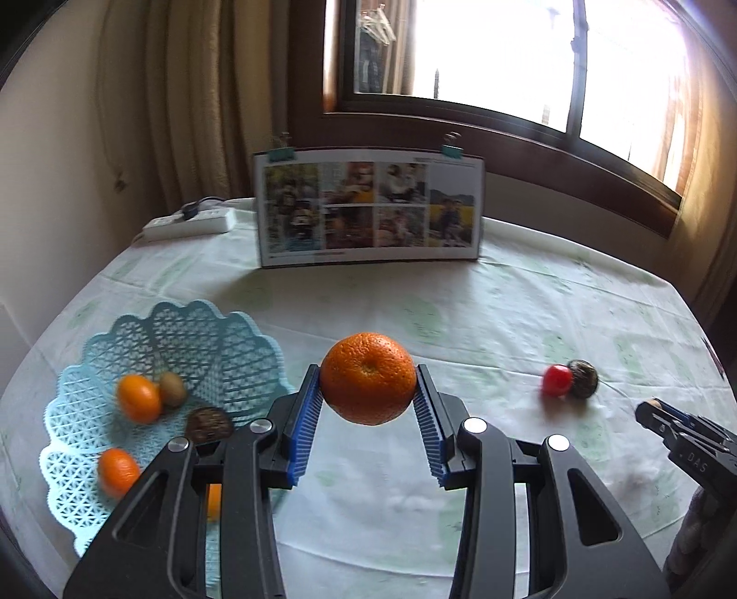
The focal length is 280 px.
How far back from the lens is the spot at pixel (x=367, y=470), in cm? Roughly 16.2 cm
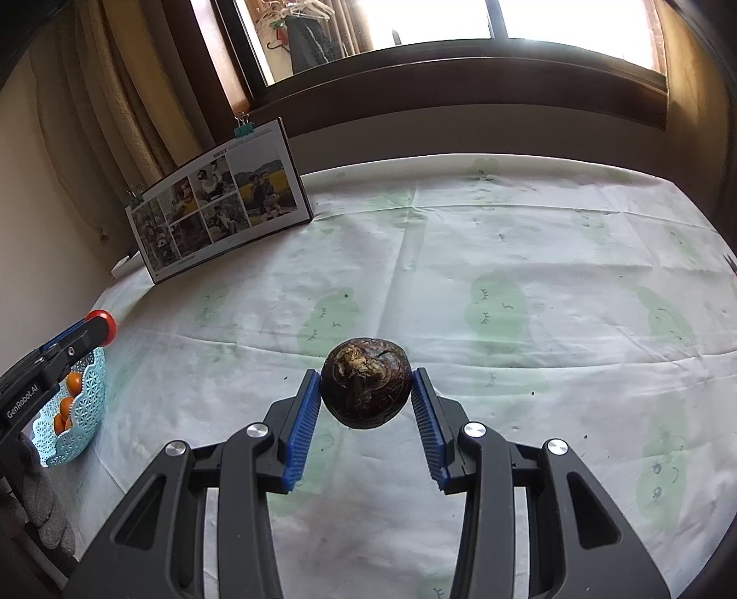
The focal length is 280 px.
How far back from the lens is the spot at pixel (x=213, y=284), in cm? Roughly 30.5 cm
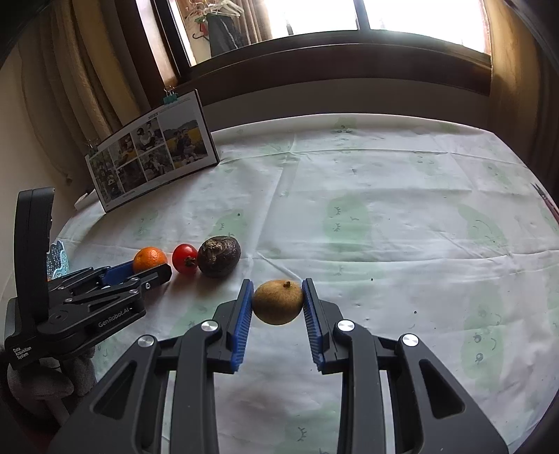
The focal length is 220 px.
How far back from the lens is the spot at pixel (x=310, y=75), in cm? Roughly 51.6 cm
